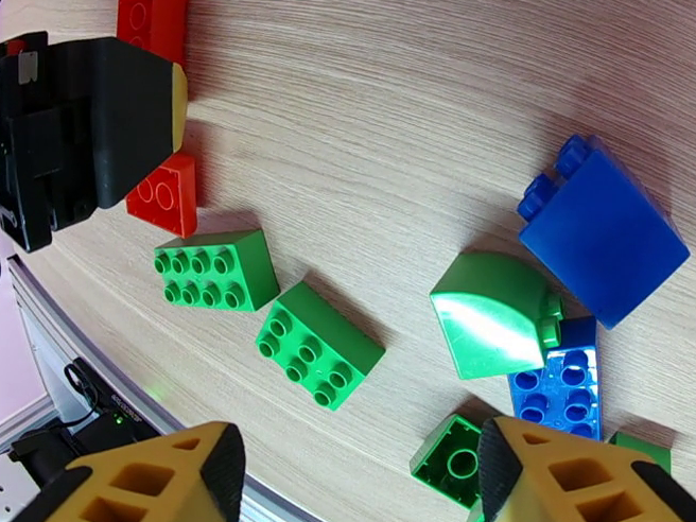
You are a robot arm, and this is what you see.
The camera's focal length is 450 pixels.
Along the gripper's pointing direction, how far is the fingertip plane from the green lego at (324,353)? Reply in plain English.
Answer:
The green lego at (324,353): 74 millimetres.
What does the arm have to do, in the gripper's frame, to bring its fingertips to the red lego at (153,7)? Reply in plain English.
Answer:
90 millimetres left, 94 millimetres up and 130 millimetres forward, gripper frame.
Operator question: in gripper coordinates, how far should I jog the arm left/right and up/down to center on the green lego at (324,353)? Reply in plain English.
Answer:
The alignment correction needed for the green lego at (324,353) in gripper coordinates is 14 millimetres left and 42 millimetres down.
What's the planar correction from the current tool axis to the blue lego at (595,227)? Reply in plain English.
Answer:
To line the gripper up with the blue lego at (595,227) in its own frame, it should move 57 millimetres right and 38 millimetres up.
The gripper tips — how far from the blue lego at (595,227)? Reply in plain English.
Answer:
About 75 millimetres straight-line.
